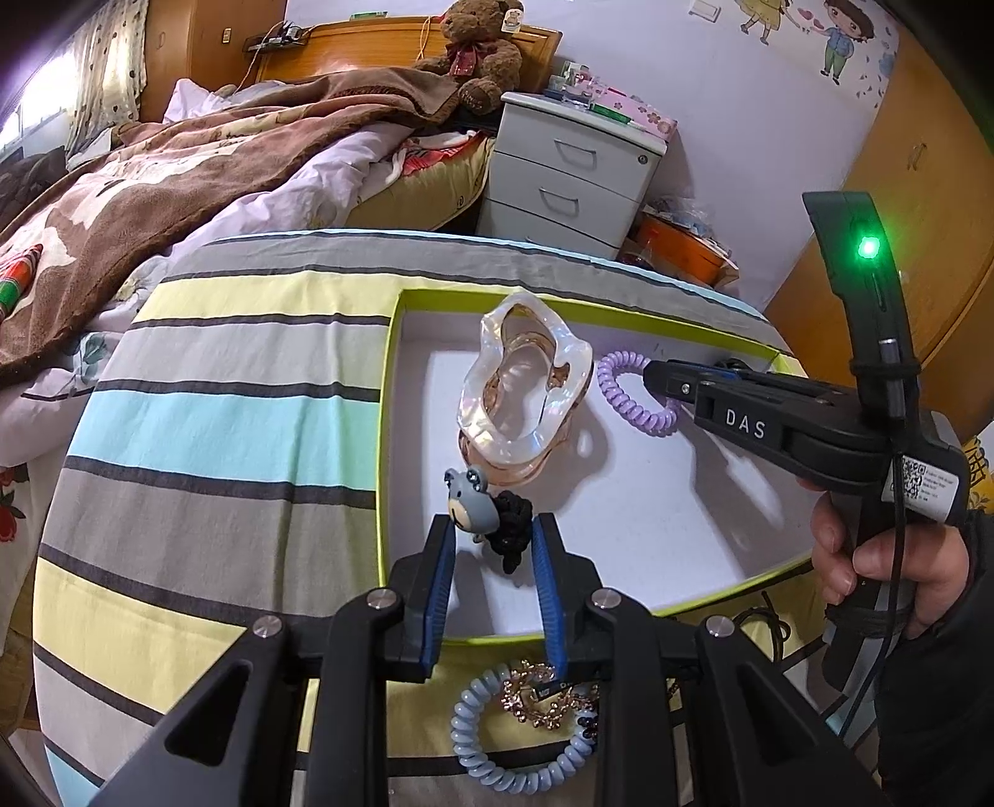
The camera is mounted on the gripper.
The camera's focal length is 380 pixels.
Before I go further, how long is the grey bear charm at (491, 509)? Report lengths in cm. 2.3 centimetres
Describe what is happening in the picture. In a bedroom, black grippers are at work over a striped cloth, where a shallow open box holds hair accessories, and a person's hand grips the device on the right.
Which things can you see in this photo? There is a bed with a brown blanket, a teddy bear, a chest of drawers, a striped cloth, a shallow open box, a claw hair clip, coiled hair ties, a small animal-head charm and black grippers.
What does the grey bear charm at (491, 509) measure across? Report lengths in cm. 1.4 centimetres
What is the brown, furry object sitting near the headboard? It is a teddy bear.
